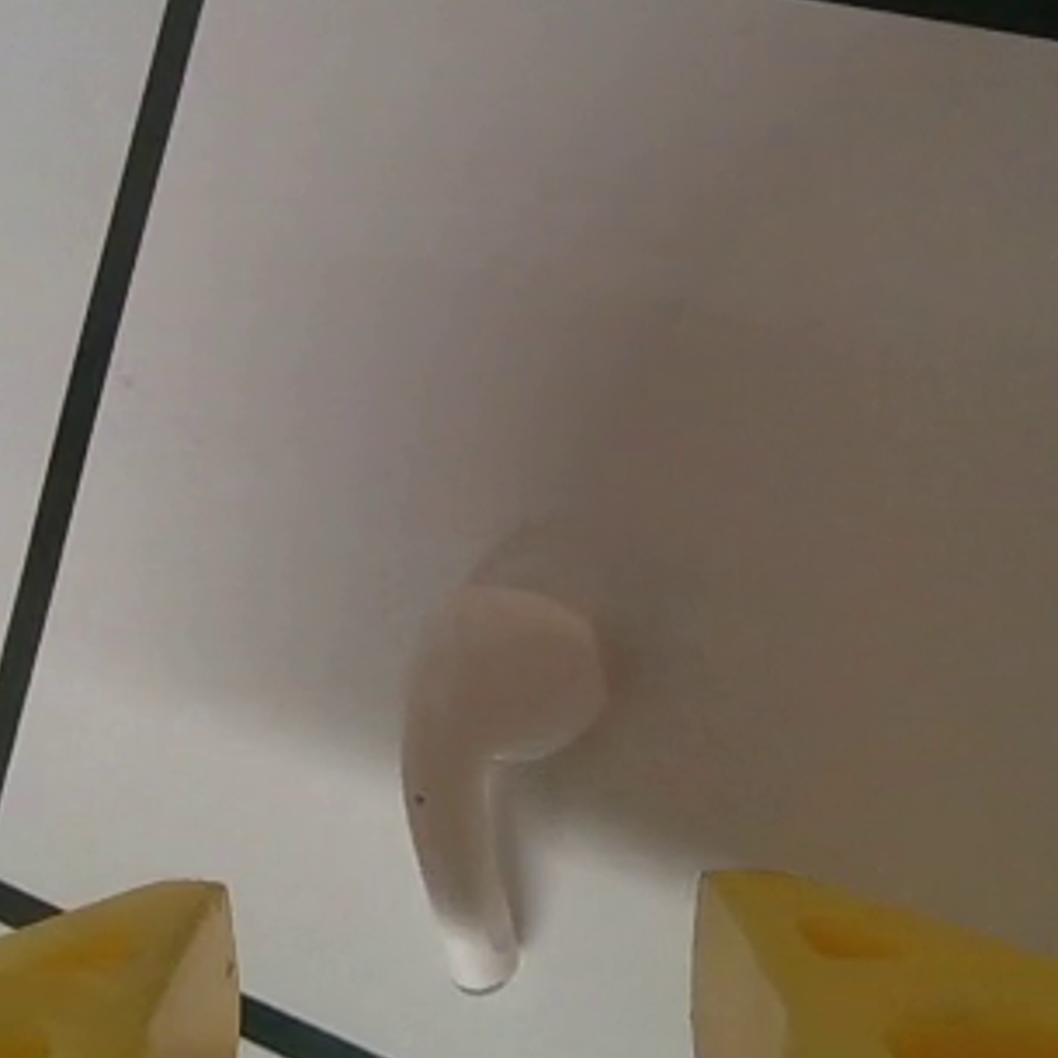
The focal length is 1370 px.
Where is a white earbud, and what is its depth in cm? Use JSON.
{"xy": [508, 678], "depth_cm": 11.7}
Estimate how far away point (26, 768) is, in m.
0.13
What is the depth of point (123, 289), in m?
0.13
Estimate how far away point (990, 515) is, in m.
0.10
